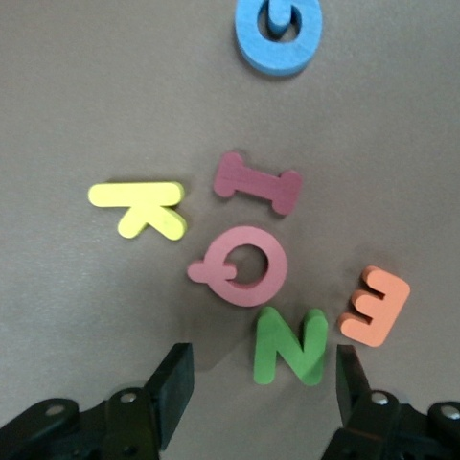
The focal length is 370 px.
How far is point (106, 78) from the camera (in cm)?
13.7
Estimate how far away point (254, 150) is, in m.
0.147
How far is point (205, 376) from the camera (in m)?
0.163
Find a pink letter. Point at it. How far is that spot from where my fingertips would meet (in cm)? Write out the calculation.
Where the fingertips would meet: at (263, 374), depth ≈ 16.4 cm
Pink letter: at (212, 270), depth ≈ 14.6 cm
Ahead = object depth − fingertip depth = 14.6 − 16.4 = -1.8 cm
Right of the fingertips ≈ -1.9 cm
Down from the fingertips ≈ -4.8 cm
Straight-line distance = √(ahead² + right² + down²) = √((-1.8)² + (-1.9)² + (-4.8)²) = 5.5 cm
